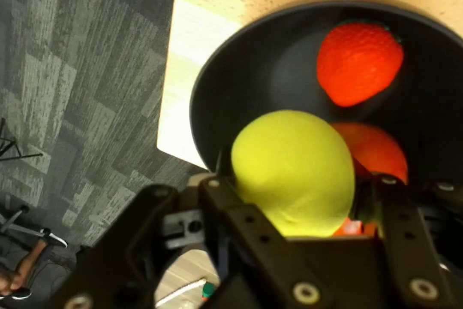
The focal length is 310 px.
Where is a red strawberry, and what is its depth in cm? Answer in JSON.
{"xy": [359, 58], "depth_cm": 16.8}
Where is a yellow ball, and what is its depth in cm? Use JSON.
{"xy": [291, 158], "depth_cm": 13.7}
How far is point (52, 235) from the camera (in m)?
3.086
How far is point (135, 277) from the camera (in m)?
0.079
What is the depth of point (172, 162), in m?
1.778
